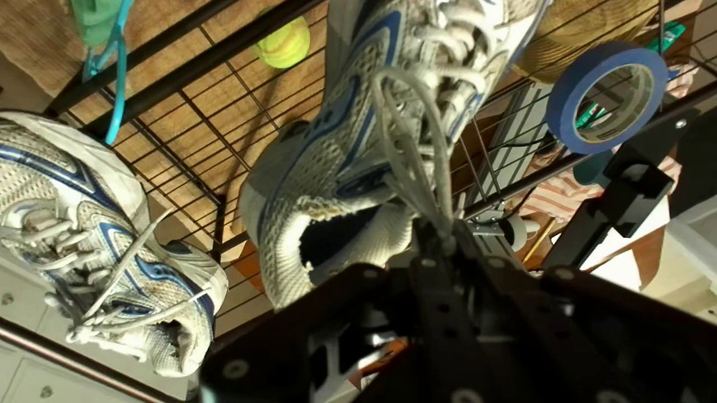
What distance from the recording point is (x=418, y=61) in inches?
6.23

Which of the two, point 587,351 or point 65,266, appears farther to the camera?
point 65,266

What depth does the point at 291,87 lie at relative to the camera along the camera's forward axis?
645 mm

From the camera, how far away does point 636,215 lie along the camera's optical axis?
1.809 ft

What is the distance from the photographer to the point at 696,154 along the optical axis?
995mm

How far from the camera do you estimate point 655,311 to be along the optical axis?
103 mm

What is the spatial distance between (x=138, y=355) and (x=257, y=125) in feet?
1.395

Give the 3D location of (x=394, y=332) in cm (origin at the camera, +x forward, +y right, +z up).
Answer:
(12.5, 1.0, -4.0)

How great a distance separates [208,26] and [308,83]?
0.161 meters

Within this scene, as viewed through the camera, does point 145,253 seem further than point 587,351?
Yes

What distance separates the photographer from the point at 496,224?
898 mm

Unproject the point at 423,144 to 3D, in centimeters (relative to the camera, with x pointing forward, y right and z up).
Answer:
(16.2, 2.4, 2.3)

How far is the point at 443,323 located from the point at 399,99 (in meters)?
0.095

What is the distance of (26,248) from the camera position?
0.306m

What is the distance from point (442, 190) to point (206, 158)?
617 mm

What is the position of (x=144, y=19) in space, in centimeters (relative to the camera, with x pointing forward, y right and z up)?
(55.5, -29.3, 24.9)

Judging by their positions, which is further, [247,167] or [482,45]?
[247,167]

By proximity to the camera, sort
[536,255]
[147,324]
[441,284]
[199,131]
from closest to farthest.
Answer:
1. [441,284]
2. [147,324]
3. [199,131]
4. [536,255]

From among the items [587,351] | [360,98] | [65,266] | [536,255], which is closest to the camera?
[587,351]

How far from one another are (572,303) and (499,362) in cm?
3.8

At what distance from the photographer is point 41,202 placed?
28.9 centimetres

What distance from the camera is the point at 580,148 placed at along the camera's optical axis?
1.371ft

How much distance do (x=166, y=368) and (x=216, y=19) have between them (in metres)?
0.455
